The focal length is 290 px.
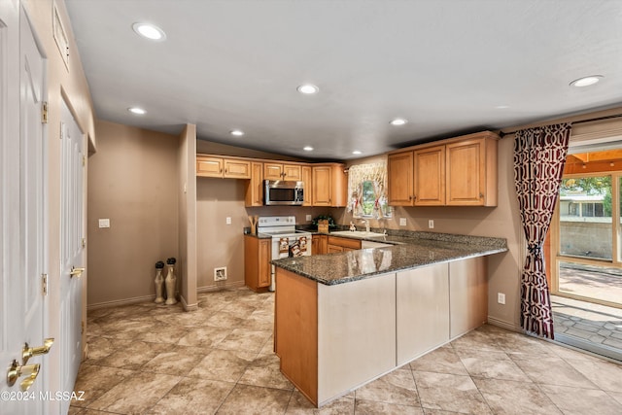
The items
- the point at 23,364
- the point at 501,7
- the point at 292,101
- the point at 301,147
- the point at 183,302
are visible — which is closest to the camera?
the point at 23,364

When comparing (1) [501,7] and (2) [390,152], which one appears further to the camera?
(2) [390,152]

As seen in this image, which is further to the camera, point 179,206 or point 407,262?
point 179,206

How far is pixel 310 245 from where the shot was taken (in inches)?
192

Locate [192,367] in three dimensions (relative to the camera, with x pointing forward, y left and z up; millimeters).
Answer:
(2436, 1005, -1365)

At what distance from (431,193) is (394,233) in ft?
3.80

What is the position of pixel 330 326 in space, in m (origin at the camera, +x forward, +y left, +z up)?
(2.01, -0.14, -0.83)

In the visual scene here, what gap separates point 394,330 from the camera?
7.84 ft

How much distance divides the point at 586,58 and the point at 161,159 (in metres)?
4.56

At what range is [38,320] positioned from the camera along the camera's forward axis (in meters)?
1.11

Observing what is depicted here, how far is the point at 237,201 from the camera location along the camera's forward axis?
482 cm

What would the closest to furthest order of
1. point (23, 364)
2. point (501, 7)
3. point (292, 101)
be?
point (23, 364) → point (501, 7) → point (292, 101)

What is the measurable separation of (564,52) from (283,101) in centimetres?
202

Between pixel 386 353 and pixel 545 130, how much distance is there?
8.90ft

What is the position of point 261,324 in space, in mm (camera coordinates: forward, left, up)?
(3334, 572, -1359)

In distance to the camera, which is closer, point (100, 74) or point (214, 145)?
point (100, 74)

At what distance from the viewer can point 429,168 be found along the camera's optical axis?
368cm

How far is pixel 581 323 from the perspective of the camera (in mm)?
3242

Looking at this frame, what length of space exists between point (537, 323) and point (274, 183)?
3813mm

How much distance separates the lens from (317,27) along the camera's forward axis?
156 centimetres

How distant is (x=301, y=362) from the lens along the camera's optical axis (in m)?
2.09

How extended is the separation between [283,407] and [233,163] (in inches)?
133

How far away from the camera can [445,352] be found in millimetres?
2715
